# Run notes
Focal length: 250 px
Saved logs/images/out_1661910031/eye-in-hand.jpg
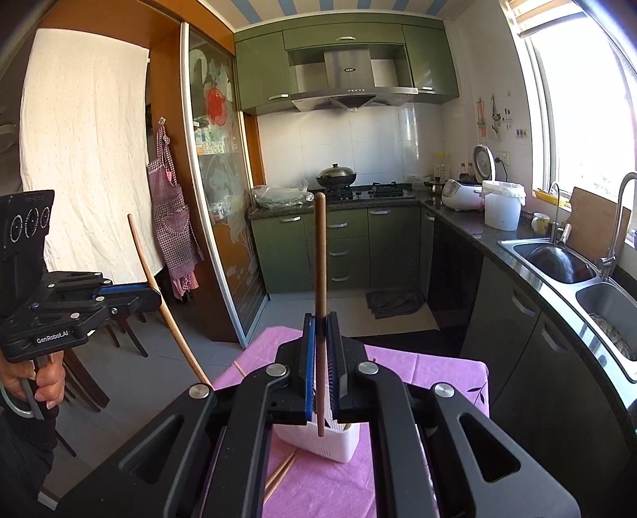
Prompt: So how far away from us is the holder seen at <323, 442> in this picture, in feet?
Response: The camera is 0.9 feet from the holder seen at <323, 442>.

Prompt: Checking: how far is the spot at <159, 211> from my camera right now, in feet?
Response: About 3.7 feet.

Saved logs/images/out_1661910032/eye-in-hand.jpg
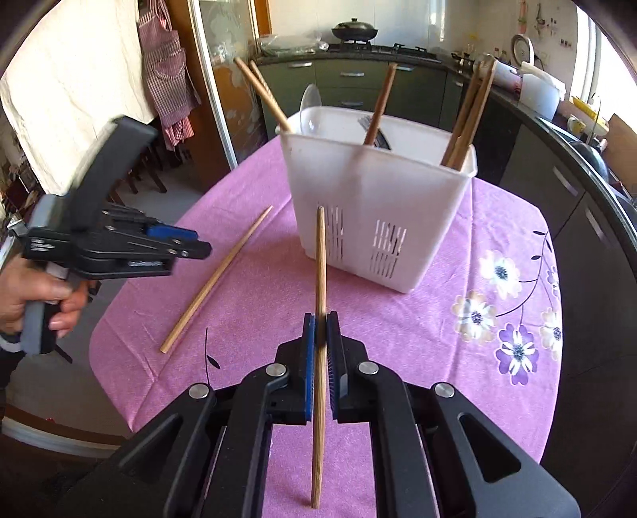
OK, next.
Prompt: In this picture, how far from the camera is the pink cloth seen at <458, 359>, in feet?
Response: Estimated at 0.7 feet.

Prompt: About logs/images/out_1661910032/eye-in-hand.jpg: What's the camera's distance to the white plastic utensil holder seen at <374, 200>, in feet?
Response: Roughly 0.6 feet from the viewpoint.

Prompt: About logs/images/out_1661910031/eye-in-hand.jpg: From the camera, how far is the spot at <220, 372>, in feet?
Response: 4.6 feet.

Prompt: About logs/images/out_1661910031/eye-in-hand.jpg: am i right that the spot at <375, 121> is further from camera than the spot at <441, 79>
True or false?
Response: true

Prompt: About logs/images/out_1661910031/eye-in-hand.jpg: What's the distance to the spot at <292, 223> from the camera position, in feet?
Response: Maybe 5.9 feet.

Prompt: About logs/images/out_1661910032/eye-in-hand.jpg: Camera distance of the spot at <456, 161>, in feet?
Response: Looks like 0.5 feet.

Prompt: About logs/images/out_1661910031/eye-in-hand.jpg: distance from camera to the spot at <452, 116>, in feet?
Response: 5.3 feet.

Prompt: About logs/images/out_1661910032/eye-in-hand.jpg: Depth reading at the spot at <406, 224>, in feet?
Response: About 0.6 feet.

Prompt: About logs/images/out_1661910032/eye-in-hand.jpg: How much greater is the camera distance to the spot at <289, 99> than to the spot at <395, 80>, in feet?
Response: 0.7 feet farther.

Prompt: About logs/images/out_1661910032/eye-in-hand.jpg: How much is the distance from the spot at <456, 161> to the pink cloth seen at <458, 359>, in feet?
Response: Close to 0.6 feet.

